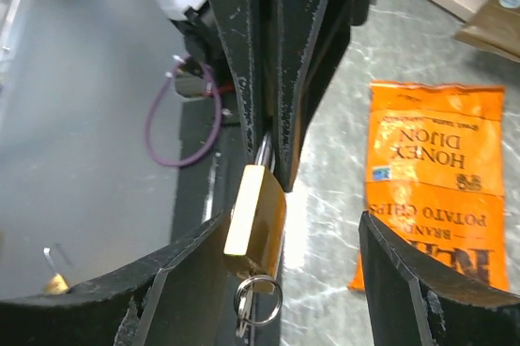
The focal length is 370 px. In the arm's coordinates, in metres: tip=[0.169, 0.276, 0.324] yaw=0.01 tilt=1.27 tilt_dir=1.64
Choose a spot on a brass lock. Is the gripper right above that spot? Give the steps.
Brass lock: at (255, 235)
Where the gripper would land: (294, 222)
Gap right in the picture ~ -0.002 m
Gap up in the picture ~ -0.014 m
Picture right, in the arm's axes = (cos(yaw), sin(yaw)) = (cos(0.01), sin(0.01)) = (1.000, 0.010)
Picture up, in the arm's axes = (-sin(yaw), cos(yaw)) = (-0.010, 1.000)
Move = gap right * picture right + gap up * picture up = -0.002 * (1.000, 0.010) + (-0.014) * (-0.010, 1.000) = (-0.002, -0.014) m
Target = tip + move = (0.169, 0.276) + (-0.002, -0.014) = (0.167, 0.262) m
Distance to move = sqrt((-0.002)**2 + (-0.014)**2) = 0.014 m
Lined up (within 0.02 m)? 0.014 < 0.02, so yes
